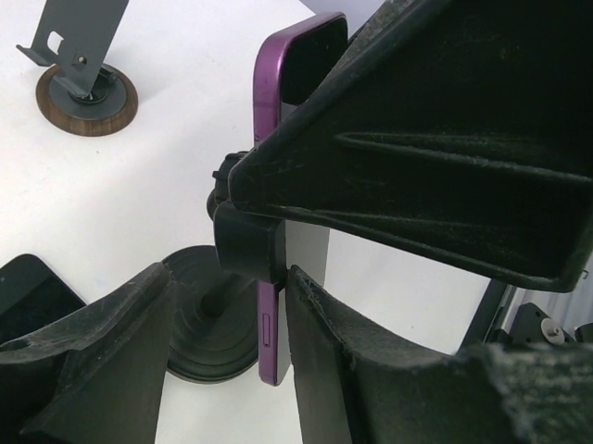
1. If a sheet were pulled sideways across the picture so it covered the black phone at (23, 298) before the purple-edged phone at (299, 55), which side would it come from, left or right?
Left.
2. If the arm is centered on the black phone at (23, 298) and needs to be centered on the purple-edged phone at (299, 55), does it move left or right in the camera view?
Right.
3. Which would a lidar pulse from the camera bounce back from sooner: the black phone at (23, 298) or the purple-edged phone at (299, 55)?
The purple-edged phone.
4. Would the black phone at (23, 298) lead if the purple-edged phone at (299, 55) and the black phone at (23, 298) got reeled in toward the camera together?
No.
5. Cropping away the half of the image with the grey holder at (83, 20), which half would be kept, right or left?
Right.
